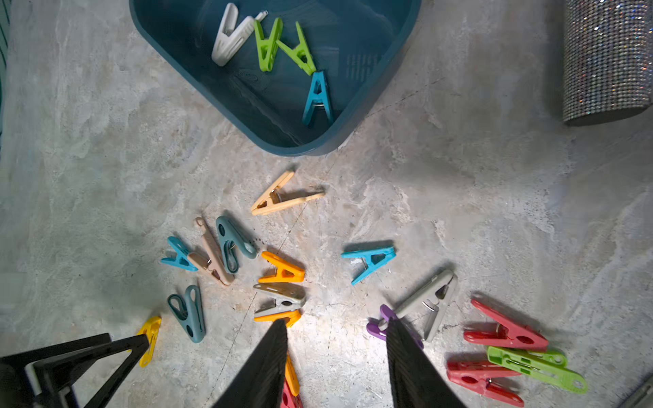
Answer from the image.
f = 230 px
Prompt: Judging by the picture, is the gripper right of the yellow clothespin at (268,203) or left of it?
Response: right

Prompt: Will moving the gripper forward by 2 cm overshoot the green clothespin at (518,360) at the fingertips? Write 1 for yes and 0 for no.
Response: 0

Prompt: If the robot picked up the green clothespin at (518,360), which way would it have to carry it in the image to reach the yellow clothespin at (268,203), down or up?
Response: up

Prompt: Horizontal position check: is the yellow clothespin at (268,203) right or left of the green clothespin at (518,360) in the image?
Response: left

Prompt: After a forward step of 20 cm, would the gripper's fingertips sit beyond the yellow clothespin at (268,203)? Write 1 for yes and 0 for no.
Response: 1

